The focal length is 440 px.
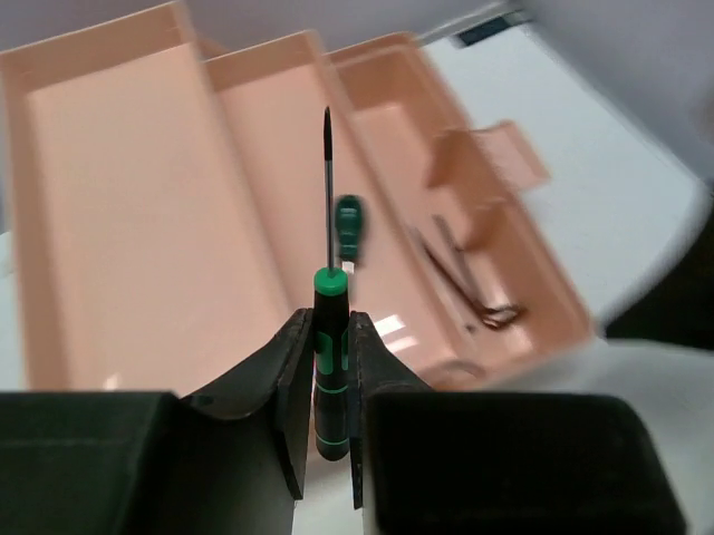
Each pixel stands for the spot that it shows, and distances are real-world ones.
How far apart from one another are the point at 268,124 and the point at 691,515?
22.76 inches

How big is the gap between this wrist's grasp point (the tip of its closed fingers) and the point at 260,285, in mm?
186

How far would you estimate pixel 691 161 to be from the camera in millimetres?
614

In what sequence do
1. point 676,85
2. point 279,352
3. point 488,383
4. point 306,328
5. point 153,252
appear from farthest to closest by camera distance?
point 676,85, point 488,383, point 153,252, point 306,328, point 279,352

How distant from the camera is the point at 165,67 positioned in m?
0.415

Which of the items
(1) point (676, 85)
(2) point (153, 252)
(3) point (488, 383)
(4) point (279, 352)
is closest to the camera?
(4) point (279, 352)

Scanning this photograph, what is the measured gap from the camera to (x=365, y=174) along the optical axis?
432mm

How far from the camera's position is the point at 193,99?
39.9 centimetres

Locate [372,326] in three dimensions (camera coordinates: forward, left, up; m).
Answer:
(0.127, -0.007, -0.016)

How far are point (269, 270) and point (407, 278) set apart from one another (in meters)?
0.130

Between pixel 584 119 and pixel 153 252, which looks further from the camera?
pixel 584 119

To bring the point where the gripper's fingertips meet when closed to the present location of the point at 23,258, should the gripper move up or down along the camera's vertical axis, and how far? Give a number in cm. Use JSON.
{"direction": "up", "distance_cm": 2.6}

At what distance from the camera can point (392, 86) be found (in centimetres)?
59.8

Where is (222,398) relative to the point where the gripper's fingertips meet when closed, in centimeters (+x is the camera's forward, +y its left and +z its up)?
(-7.5, 1.6, -0.5)

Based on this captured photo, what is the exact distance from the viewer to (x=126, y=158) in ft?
1.230

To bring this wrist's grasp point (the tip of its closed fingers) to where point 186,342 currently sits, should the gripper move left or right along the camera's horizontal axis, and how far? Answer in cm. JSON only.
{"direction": "left", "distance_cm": 10.9}

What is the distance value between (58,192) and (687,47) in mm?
738

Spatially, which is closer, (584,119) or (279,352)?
(279,352)

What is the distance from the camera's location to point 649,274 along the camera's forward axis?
527 millimetres

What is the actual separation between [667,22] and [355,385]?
28.39 inches

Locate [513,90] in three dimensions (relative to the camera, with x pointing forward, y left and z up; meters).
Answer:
(0.650, -0.247, 0.271)

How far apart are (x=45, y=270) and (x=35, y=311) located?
0.132 feet

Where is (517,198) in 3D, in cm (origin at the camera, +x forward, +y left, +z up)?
(44.9, -17.3, 7.5)

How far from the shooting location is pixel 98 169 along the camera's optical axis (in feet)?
1.216

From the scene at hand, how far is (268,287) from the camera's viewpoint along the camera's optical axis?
0.325m

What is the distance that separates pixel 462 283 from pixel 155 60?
40.4 centimetres

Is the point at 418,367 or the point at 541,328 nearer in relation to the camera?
the point at 418,367
